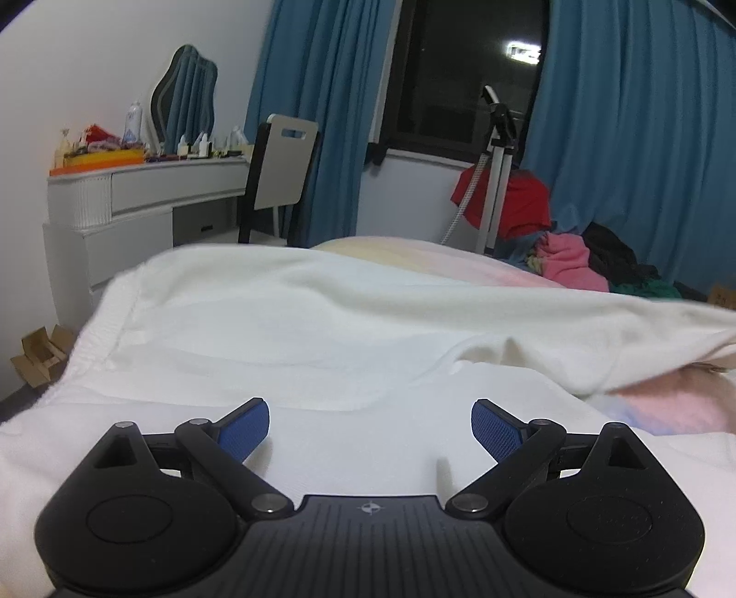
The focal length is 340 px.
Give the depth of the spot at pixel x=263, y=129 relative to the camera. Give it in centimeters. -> Maybe 103.9 centimeters.
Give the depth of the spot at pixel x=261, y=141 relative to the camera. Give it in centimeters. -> Maybe 106.4 centimeters.
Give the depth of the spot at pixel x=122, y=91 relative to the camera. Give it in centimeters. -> Maybe 90.6 centimeters.
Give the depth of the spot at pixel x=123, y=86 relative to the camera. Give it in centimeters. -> Maybe 89.7 centimeters.
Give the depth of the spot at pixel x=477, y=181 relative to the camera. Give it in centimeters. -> Maybe 114.9 centimeters.
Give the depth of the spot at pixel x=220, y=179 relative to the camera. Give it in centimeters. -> Maybe 119.5 centimeters.
